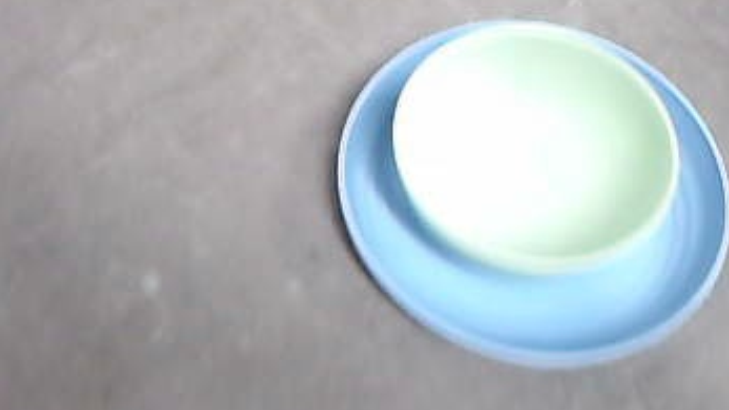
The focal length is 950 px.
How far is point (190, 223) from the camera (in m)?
0.48
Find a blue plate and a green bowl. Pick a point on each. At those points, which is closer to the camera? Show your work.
Blue plate: pixel (559, 320), depth: about 46.3 cm
Green bowl: pixel (536, 150), depth: about 51.3 cm
Depths: 46.3 < 51.3
Closer: blue plate
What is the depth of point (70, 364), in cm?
43.9
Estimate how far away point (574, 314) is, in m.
0.46
